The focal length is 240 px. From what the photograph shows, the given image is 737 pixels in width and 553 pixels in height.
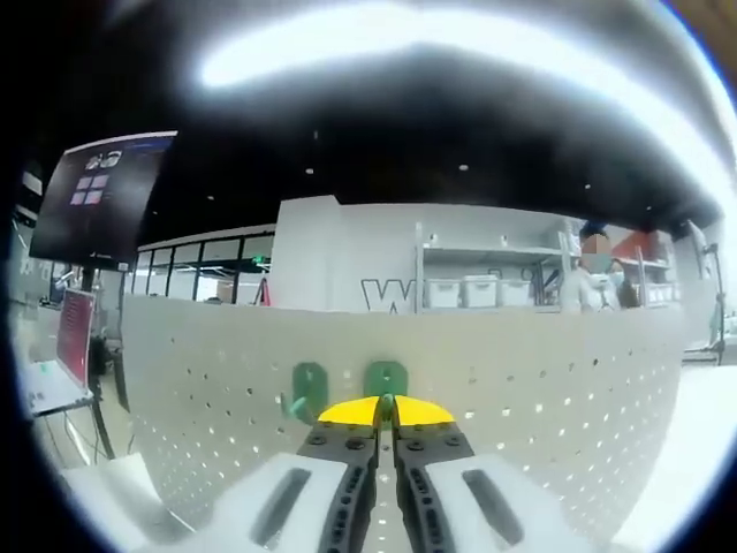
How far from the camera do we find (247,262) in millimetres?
3593

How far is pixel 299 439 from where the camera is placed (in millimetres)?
135

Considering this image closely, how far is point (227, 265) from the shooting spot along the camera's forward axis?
143.26 inches

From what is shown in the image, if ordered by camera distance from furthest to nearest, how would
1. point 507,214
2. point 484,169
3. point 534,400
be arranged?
point 507,214, point 484,169, point 534,400

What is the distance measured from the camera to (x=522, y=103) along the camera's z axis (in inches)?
52.30

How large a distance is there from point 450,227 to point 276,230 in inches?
83.75

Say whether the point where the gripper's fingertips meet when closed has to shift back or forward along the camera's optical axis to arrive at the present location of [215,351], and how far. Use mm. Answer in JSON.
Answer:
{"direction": "forward", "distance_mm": 25}

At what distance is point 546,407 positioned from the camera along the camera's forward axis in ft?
0.40

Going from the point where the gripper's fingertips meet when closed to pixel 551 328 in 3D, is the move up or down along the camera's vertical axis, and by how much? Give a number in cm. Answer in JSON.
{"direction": "up", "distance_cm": 2.5}

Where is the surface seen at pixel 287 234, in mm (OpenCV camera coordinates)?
(-1166, -595, 2791)

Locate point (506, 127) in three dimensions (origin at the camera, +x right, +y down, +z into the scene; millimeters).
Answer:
(1087, -1371, 1621)

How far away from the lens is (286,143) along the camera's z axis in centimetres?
196.4

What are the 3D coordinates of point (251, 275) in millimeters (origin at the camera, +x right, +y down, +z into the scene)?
(-2115, -115, 3542)

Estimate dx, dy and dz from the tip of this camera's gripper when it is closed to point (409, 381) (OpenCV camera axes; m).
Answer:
(0.005, 0.003, 0.008)

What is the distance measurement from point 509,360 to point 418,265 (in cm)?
192.1

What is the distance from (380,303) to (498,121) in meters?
2.19

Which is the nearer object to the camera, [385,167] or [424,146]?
[424,146]

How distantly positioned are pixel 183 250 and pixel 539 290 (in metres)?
6.23

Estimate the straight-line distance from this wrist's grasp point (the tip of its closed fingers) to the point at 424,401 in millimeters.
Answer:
21

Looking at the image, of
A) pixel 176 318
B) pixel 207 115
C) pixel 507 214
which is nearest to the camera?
pixel 176 318

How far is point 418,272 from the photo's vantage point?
2.02 m

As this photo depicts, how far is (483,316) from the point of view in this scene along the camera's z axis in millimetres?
138

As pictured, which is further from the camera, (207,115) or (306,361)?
(207,115)

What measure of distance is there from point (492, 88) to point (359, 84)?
3.324ft

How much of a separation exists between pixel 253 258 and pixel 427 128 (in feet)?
10.53

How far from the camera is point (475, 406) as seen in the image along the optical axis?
0.13 metres

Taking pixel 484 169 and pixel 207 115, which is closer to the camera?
pixel 207 115
